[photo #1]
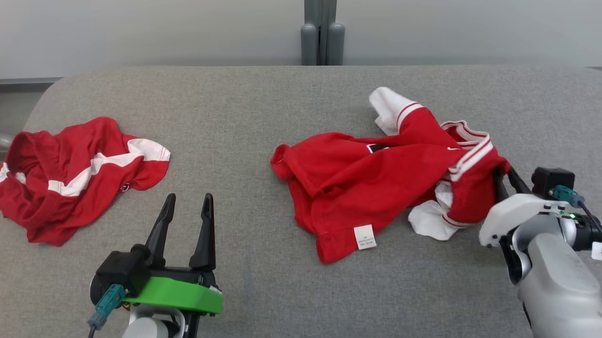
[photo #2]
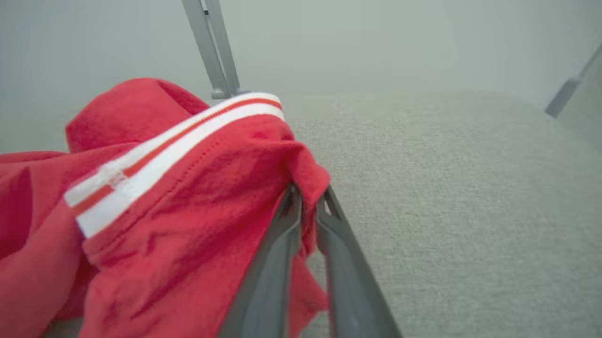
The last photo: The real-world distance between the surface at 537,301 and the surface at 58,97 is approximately 102.6 centimetres.
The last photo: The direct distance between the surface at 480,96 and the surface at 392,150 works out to 19.5 centimetres.
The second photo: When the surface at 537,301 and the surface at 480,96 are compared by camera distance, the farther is the surface at 480,96.
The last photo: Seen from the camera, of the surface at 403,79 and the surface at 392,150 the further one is the surface at 403,79.
